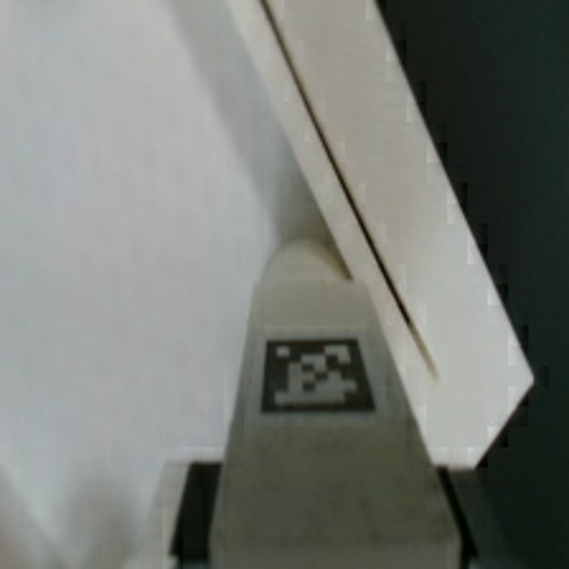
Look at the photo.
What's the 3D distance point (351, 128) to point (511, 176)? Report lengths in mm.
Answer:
~66 millimetres
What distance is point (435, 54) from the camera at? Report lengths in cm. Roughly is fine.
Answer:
~13 centimetres
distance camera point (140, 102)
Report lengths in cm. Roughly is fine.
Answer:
~13 centimetres
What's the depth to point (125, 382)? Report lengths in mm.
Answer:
~141 millimetres
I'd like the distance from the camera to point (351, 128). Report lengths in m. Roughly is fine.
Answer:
~0.10 metres
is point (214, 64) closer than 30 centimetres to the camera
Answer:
yes
